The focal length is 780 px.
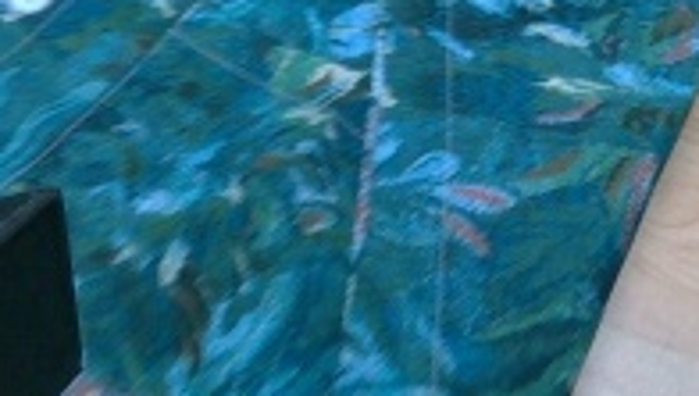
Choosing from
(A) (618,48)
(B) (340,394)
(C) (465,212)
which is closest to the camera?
(B) (340,394)

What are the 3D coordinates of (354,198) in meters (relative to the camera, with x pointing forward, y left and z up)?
(0.194, -0.002, 0.000)

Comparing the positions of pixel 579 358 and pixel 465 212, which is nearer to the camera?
pixel 579 358

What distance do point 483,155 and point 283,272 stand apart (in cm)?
5.8

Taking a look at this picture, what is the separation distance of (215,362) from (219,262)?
2.4cm

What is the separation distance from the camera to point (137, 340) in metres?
0.173

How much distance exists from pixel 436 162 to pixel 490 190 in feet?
0.050

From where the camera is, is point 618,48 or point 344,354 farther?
point 618,48

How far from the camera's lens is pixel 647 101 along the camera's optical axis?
7.67 inches

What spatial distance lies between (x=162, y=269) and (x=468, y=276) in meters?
0.071

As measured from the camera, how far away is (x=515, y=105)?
205mm

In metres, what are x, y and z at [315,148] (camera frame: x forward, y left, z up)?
(0.201, 0.008, 0.013)

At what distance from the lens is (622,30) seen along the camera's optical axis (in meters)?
0.208

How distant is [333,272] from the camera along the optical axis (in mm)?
183

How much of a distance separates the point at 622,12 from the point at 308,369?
12.9cm

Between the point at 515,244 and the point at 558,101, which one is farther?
the point at 558,101

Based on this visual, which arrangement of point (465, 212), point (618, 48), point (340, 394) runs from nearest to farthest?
point (340, 394) → point (465, 212) → point (618, 48)

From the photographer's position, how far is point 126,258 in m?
0.185

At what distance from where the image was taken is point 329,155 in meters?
0.200

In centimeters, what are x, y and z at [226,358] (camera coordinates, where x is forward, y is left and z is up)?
(17.3, 2.7, -3.5)

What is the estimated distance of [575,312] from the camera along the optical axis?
0.165 m

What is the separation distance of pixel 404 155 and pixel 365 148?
1.1 cm

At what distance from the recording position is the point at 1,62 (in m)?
0.220
